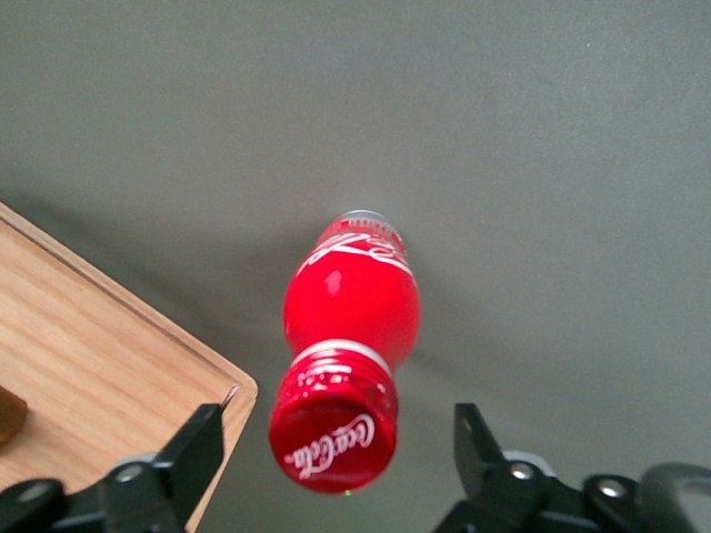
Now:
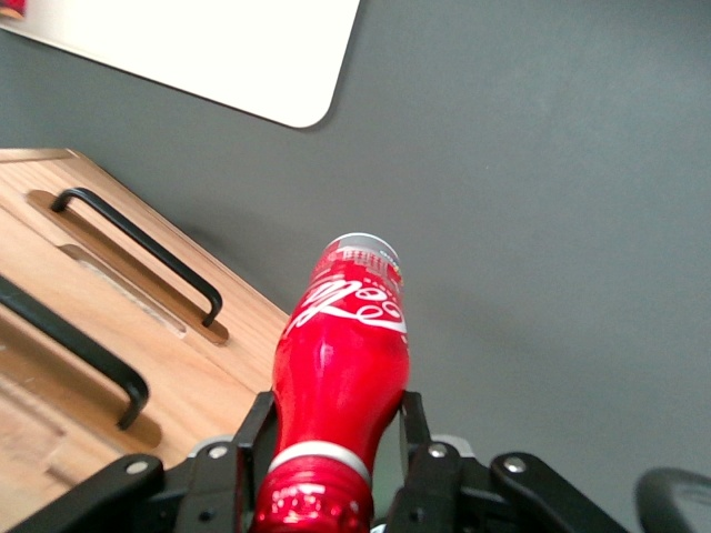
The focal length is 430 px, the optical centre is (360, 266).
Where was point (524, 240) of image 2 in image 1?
[663, 184]
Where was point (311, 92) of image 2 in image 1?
out of view
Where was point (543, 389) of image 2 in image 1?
[694, 461]
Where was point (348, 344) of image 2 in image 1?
moved
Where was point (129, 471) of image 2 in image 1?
on the gripper
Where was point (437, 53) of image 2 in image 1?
out of view
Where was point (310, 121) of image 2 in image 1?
out of view
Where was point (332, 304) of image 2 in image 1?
moved
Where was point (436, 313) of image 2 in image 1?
[497, 334]
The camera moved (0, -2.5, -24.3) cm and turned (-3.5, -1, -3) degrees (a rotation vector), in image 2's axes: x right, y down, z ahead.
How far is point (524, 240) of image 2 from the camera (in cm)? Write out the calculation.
Same point in image 1: (663, 184)
Lens distortion: small
Corrected for the turn = (663, 184) rotated by (3.5, 1, 3) degrees = (683, 172)
Shift in x = 683 - 524 = 159 px
Pixels from centre = 683 - 360 = 323 px
Depth = (focal length * move right - pixels from centre * move ahead) / shift = (430 * 0 - 323 * (-24.3)) / 159 = (0 - (-7848.9)) / 159 = 7848.9 / 159 = 49.4 cm
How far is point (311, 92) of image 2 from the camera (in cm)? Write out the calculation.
Same point in image 1: out of view, so can't triangulate
Depth ~ 45.3 cm
